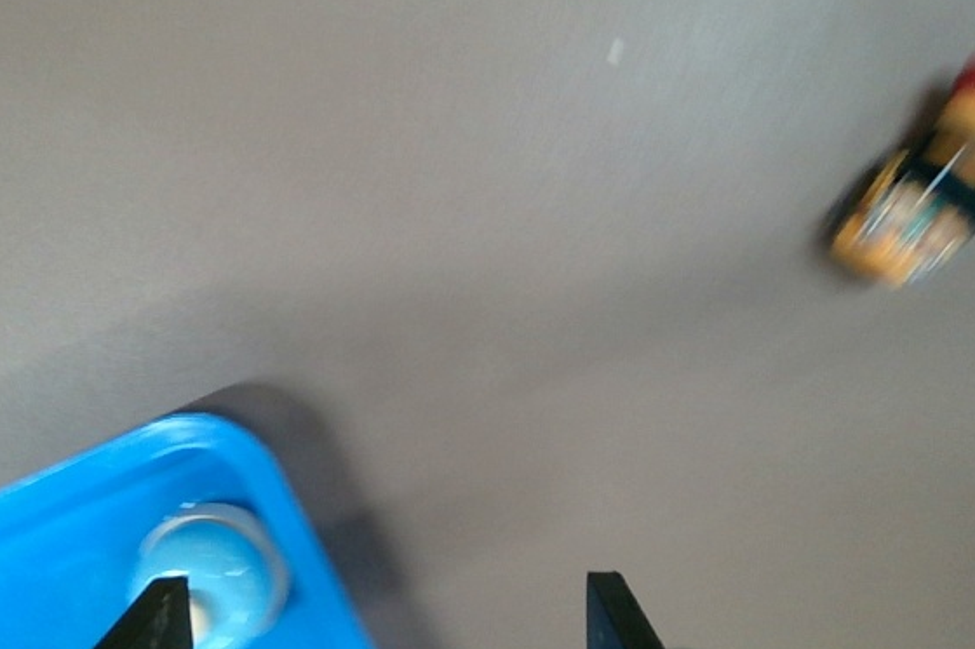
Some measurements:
I need to move sideways to line up with the bell, and the move is seventy-six millimetres to the left.
The forward distance from the fingertips along the approach axis to the bell is ninety-nine millimetres.
The tray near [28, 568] is at a depth of three hundred five millimetres.
To be in line with the tray, the fingertips should slide one hundred seventy-two millimetres to the left.
